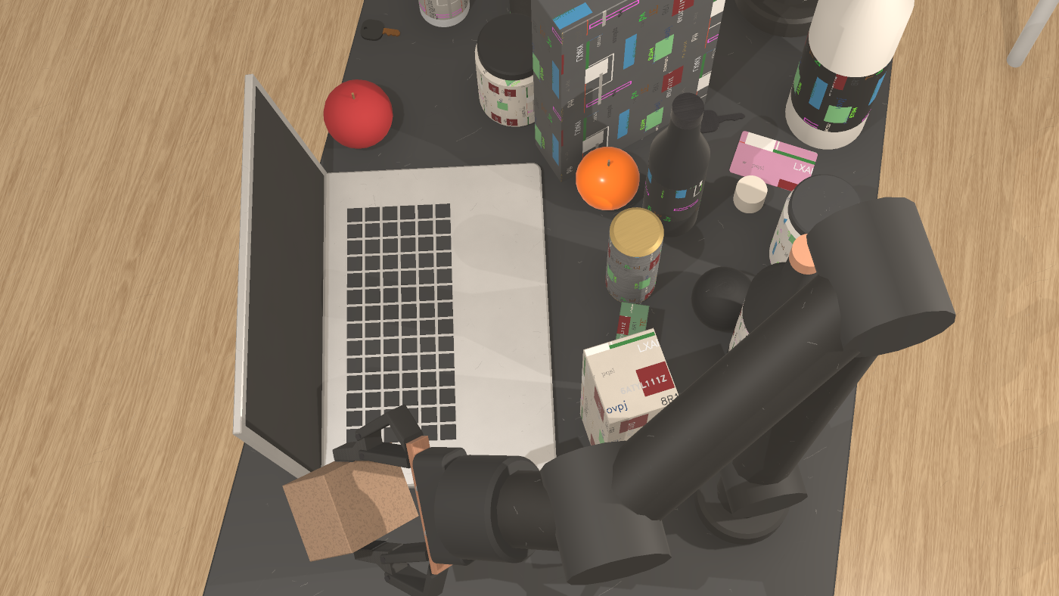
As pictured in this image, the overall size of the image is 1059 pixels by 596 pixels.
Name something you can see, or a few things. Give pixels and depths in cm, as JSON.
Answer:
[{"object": "bottle", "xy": [678, 167], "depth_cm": 136.5}, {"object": "box", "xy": [349, 506], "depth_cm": 103.3}]

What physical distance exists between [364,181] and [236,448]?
0.85m

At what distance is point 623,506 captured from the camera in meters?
0.90

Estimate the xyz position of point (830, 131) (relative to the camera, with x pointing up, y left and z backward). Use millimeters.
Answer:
(179, -323, -1502)

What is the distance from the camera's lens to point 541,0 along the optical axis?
4.152 ft

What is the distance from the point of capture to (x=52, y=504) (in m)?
2.21

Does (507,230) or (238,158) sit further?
(238,158)

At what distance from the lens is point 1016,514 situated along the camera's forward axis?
217.5 centimetres

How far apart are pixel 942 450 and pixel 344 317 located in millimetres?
1151

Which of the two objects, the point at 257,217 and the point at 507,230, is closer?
the point at 257,217

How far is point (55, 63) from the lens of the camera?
250.3 cm

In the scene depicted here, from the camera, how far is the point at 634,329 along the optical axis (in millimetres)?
1412

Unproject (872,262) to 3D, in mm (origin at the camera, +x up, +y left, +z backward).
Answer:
(21, -205, -837)

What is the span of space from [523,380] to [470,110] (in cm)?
32.8

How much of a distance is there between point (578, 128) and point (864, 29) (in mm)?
302

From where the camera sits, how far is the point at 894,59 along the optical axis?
8.118ft

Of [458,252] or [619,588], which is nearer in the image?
[619,588]

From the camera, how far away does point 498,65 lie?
4.780ft
